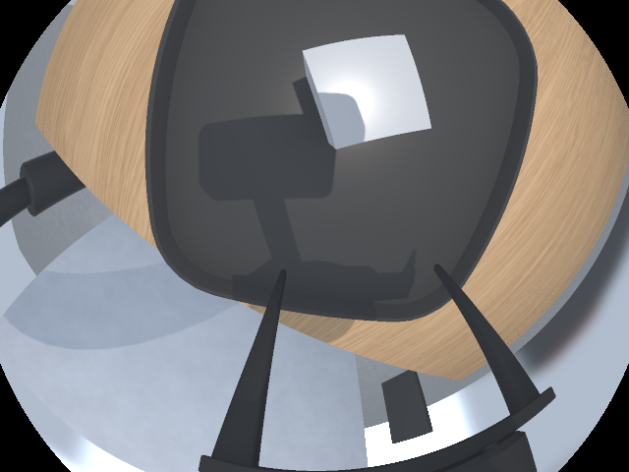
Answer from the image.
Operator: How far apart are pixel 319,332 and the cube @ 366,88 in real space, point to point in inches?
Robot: 8.1 inches
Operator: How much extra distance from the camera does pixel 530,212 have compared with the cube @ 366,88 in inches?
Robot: 2.7 inches
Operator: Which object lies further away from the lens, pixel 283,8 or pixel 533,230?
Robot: pixel 533,230
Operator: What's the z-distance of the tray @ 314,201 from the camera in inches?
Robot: 5.1 inches
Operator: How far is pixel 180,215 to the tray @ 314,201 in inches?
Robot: 3.9 inches
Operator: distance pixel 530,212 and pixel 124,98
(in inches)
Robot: 14.8 inches
